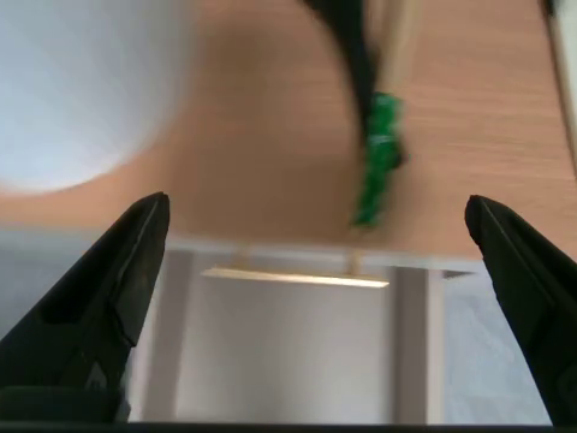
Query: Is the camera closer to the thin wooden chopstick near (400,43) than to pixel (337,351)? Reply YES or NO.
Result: YES
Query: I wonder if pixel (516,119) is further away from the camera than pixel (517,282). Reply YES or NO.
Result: YES
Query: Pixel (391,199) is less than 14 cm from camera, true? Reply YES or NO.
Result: NO
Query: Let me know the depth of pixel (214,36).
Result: About 23.2 cm
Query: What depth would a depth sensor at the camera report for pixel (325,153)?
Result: About 21.2 cm
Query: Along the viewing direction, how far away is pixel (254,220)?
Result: About 20.3 cm
